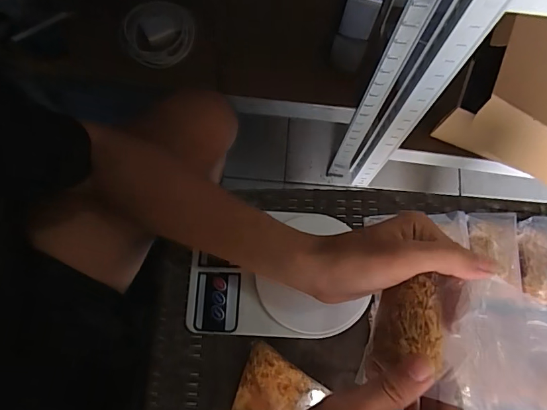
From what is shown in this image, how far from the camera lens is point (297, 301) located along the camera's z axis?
1.322ft

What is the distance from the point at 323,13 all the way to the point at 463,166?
39.5cm

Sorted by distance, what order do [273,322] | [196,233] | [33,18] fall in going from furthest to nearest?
[33,18]
[273,322]
[196,233]

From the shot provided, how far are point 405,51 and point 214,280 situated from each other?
0.363m

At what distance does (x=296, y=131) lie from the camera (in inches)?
36.07

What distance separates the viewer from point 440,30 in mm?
495

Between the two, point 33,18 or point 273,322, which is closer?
point 273,322

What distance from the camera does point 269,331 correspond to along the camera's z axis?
1.329ft

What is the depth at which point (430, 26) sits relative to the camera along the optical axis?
491 mm

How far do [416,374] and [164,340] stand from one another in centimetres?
27.7

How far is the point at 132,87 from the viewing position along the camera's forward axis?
65.4cm

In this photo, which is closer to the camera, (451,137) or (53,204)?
(53,204)

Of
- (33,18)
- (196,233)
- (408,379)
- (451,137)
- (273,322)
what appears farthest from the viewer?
(451,137)

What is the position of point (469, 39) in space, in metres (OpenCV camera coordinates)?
(0.213, -0.180, 0.464)

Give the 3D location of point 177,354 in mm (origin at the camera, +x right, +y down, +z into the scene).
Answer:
(-99, 154, 421)

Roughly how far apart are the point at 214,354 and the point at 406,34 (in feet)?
1.375

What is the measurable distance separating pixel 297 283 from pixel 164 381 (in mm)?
198

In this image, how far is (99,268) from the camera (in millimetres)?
463

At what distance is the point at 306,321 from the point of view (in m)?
0.401

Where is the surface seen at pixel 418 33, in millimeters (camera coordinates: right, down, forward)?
(166, -197, 491)

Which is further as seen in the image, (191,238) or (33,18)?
(33,18)

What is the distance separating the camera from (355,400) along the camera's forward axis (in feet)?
0.776

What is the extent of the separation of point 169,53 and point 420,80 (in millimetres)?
376
